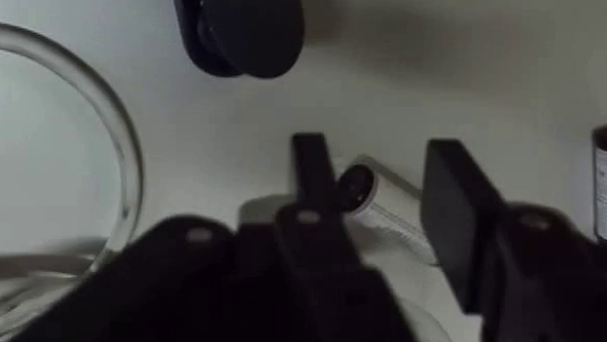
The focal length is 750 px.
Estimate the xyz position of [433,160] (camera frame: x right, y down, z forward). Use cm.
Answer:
(2.9, -0.3, 17.1)

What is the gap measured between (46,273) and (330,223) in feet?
0.767

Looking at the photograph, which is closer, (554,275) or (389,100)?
(554,275)

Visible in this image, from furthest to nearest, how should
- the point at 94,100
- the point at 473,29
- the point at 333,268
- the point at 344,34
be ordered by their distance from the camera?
the point at 473,29 > the point at 344,34 > the point at 94,100 > the point at 333,268

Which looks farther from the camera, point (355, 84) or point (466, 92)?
point (466, 92)

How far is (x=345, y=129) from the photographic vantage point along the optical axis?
1.183ft

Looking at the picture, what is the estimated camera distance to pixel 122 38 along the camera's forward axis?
307mm

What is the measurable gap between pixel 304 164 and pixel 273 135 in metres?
0.197

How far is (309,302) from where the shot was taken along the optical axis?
99 millimetres

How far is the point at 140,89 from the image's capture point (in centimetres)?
31.7

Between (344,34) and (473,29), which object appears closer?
(344,34)

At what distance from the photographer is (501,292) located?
134 mm

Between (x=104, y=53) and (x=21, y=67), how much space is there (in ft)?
0.111

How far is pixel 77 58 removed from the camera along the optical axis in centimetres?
30.2

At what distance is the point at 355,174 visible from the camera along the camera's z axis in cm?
36.4

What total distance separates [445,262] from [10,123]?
0.678 ft

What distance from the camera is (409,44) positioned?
35.8cm

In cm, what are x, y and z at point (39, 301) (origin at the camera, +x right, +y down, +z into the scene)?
(-11.3, 5.5, 32.0)

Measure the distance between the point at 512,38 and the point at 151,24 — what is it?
0.180 meters

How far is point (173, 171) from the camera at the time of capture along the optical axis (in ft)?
1.101

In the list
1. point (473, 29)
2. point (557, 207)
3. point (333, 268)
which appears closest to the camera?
point (333, 268)

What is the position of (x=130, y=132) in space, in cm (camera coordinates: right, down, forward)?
(-7.5, -1.7, 32.2)

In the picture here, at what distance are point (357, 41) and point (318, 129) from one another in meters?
0.045
